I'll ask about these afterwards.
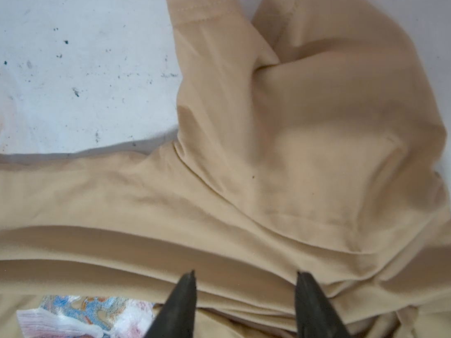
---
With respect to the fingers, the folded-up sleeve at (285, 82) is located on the right.
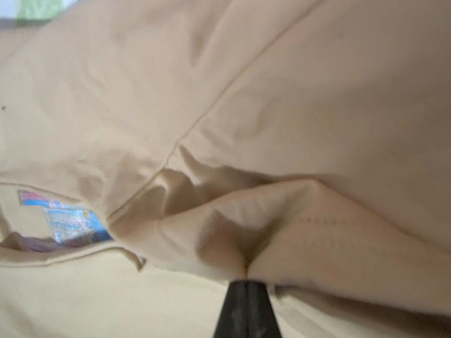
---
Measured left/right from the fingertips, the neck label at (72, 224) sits 95 millimetres to the left.
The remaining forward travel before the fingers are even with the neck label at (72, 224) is 55 millimetres.
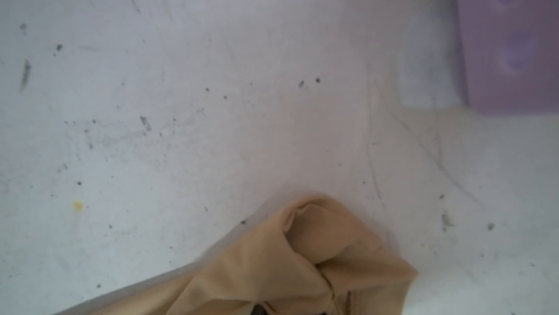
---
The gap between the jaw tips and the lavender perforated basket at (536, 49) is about 108 millimetres.
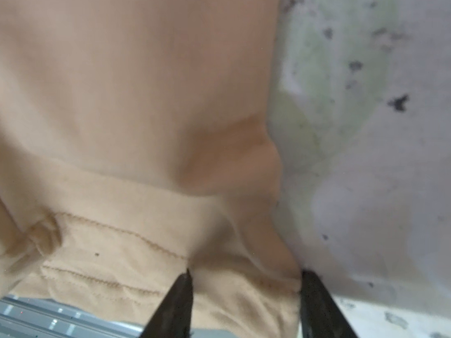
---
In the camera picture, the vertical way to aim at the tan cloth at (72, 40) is up.
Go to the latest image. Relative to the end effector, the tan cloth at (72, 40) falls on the left.
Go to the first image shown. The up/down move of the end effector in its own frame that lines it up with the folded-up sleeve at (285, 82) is 42 millimetres up.
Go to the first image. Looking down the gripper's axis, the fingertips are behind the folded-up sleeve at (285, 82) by 79 millimetres.
